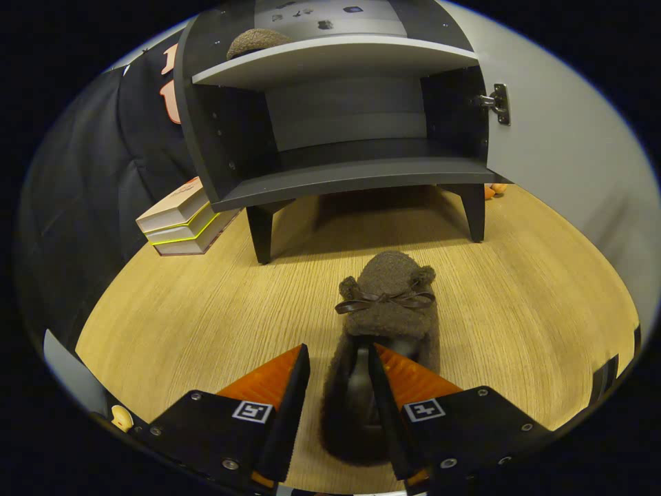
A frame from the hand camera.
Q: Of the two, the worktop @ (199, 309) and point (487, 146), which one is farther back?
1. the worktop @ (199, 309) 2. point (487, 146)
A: 1. the worktop @ (199, 309)
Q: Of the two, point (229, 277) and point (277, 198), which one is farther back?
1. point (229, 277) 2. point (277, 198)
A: 1. point (229, 277)
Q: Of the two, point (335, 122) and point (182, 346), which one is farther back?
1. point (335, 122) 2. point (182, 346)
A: 1. point (335, 122)
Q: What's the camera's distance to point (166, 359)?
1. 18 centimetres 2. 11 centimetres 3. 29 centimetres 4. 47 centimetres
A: 1. 18 centimetres
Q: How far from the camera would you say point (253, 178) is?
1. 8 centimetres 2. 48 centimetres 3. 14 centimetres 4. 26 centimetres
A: 4. 26 centimetres
